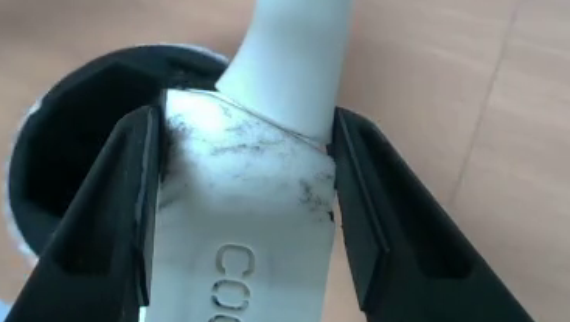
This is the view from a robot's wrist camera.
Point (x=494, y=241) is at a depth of 0.468 meters.
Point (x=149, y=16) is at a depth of 0.602 meters.
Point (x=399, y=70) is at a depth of 0.549 meters.
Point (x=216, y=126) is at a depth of 0.120 meters.
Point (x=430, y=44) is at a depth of 0.565 meters.
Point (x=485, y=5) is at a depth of 0.588 meters.
